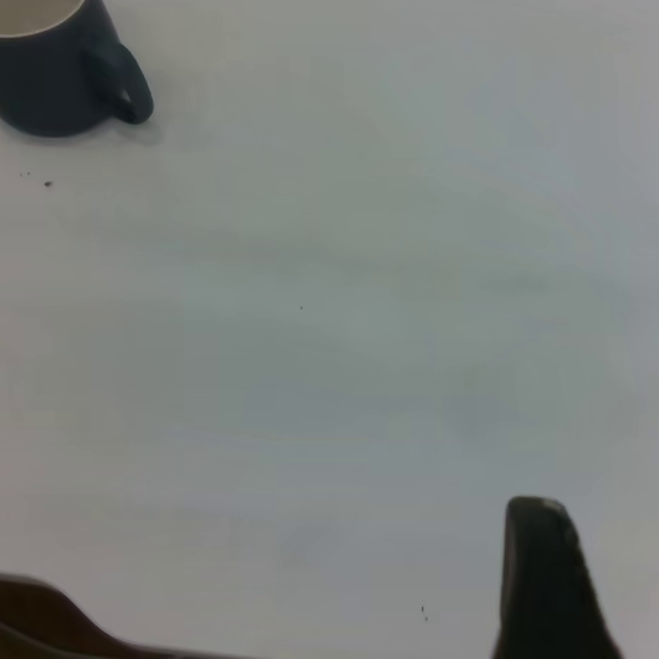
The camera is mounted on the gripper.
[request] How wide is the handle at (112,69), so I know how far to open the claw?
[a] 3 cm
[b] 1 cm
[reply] [a]
